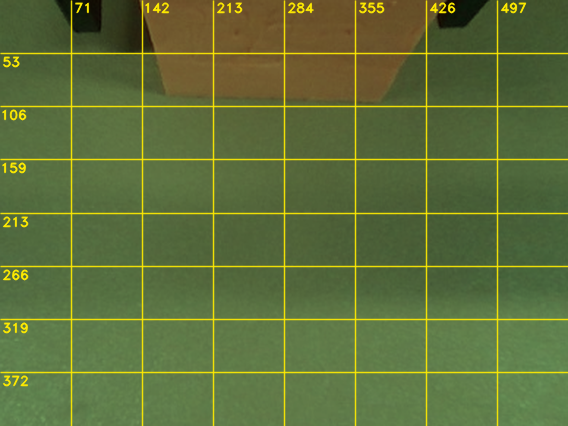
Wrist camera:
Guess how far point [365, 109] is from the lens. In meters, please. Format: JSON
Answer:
{"estimate_m": 0.158}
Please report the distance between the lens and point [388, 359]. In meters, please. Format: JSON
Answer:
{"estimate_m": 0.146}
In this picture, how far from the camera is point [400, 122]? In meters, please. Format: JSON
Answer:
{"estimate_m": 0.159}
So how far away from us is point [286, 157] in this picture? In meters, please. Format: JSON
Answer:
{"estimate_m": 0.153}
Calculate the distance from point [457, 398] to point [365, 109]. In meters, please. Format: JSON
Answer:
{"estimate_m": 0.079}
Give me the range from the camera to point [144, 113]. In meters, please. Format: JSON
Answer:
{"estimate_m": 0.153}
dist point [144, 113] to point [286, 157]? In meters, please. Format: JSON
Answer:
{"estimate_m": 0.041}
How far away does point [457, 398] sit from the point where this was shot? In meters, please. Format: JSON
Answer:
{"estimate_m": 0.146}
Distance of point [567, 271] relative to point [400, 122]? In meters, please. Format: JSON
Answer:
{"estimate_m": 0.059}
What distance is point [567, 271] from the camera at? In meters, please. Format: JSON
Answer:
{"estimate_m": 0.156}
